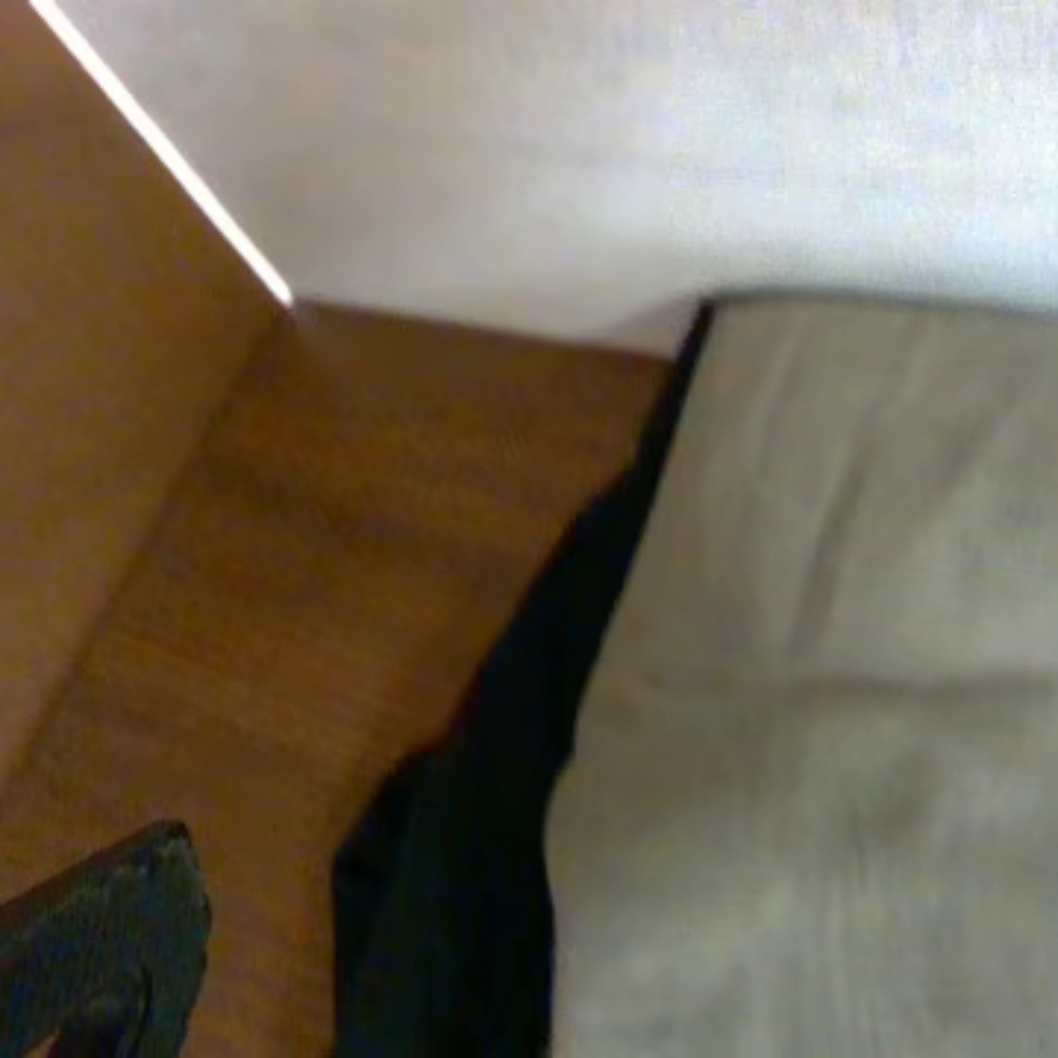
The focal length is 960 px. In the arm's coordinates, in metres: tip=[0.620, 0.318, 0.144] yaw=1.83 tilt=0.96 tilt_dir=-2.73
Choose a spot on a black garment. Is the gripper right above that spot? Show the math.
Black garment: at (439, 871)
Where the gripper would land: (772, 944)
Gap right in the picture ≈ -0.080 m
Gap up in the picture ≈ 0.018 m
Picture right, in the arm's axes = (cos(yaw), sin(yaw)) = (cos(1.83), sin(1.83)) = (-0.256, 0.967)
Picture up, in the arm's axes = (-sin(yaw), cos(yaw)) = (-0.967, -0.256)
Move = gap right × picture right + gap up × picture up = -0.080 × (-0.256, 0.967) + 0.018 × (-0.967, -0.256) = (0.003, -0.082) m
New position = tip + move = (0.620, 0.318) + (0.003, -0.082) = (0.623, 0.236) m
Length of the move = √(0.003² + (-0.082)²) = 0.082 m
Lined up (within 0.02 m)? 0.082 ≥ 0.02, so no
